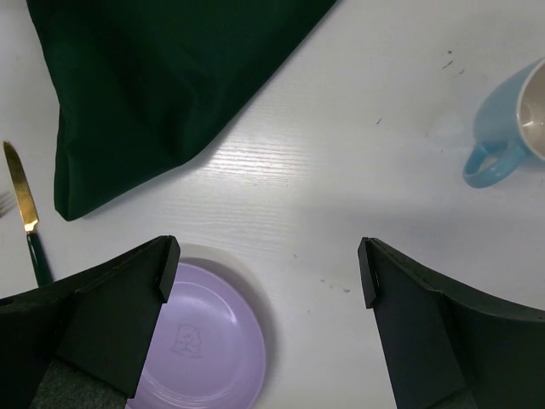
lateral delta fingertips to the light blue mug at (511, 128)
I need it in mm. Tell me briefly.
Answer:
Looks like 162mm right.
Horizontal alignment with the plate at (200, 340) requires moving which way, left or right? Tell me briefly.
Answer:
The answer is left.
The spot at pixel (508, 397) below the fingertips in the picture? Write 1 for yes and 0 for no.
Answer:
1.
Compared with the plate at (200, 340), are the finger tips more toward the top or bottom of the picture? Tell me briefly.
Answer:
The finger tips are nearer the top of the picture than the plate at (200, 340).
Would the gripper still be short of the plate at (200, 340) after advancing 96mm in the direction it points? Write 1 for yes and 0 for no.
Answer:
0
